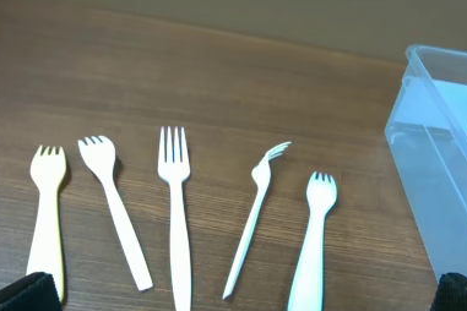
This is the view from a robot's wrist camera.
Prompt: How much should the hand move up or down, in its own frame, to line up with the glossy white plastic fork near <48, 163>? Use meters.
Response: down by 0.077 meters

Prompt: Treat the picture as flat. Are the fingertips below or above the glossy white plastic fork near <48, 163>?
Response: below

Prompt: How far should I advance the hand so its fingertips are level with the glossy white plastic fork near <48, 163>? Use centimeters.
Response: about 21.2 centimeters

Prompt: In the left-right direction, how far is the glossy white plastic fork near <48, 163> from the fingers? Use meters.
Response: left by 0.162 meters

